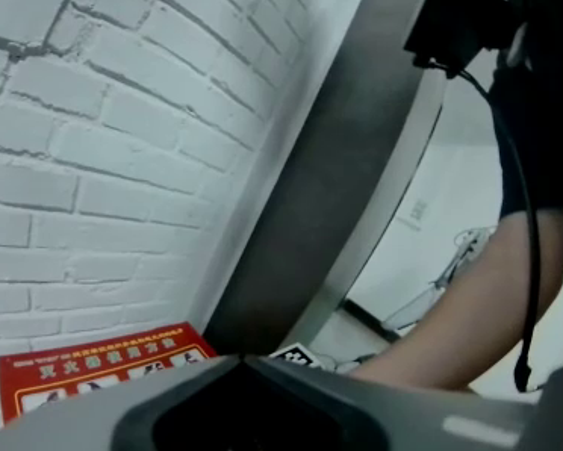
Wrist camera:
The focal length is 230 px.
Question: What distance is the spot at pixel column 130, row 106 from the camera at?
A: 14.0 cm
B: 72.0 cm
C: 24.1 cm
D: 41.7 cm
Answer: C

Question: What's the range from the camera to the spot at pixel column 68, row 262?
A: 24.3 cm
B: 44.1 cm
Answer: A

Question: nearer the camera? the spot at pixel column 147, row 147 or the spot at pixel column 136, row 53
A: the spot at pixel column 136, row 53
B: the spot at pixel column 147, row 147
Answer: A

Question: the depth at the spot at pixel column 239, row 133?
A: 41.2 cm
B: 60.0 cm
Answer: A

Question: Figure out whether the spot at pixel column 152, row 50 or the spot at pixel column 407, row 297 is nearer the camera.
A: the spot at pixel column 152, row 50
B: the spot at pixel column 407, row 297
Answer: A

